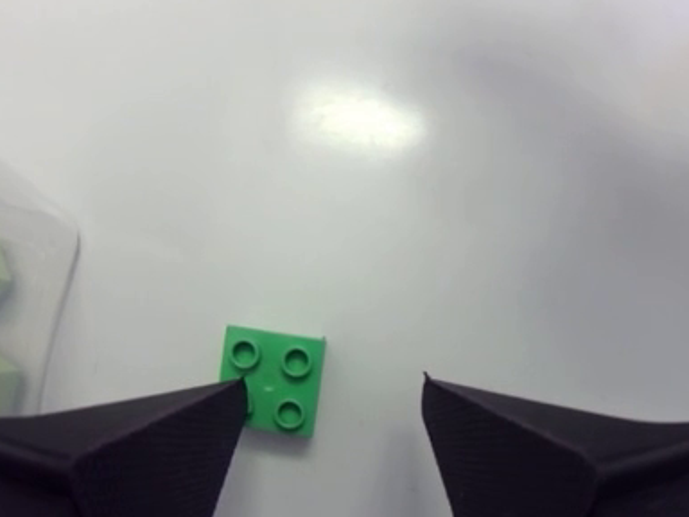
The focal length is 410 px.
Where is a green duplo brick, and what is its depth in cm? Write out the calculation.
Position in the image: (271, 358)
Edges: (220, 373), (318, 388)
Apparent size = sqrt((318 - 220)**2 + (388 - 373)**2) = 99 px
Actual size ~ 3.1 cm
Depth = focal length * actual size / apparent size = 410 * 3.1 / 99 = 12.8 cm
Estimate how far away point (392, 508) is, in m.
0.134
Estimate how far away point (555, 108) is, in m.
0.158
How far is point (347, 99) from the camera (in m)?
0.156
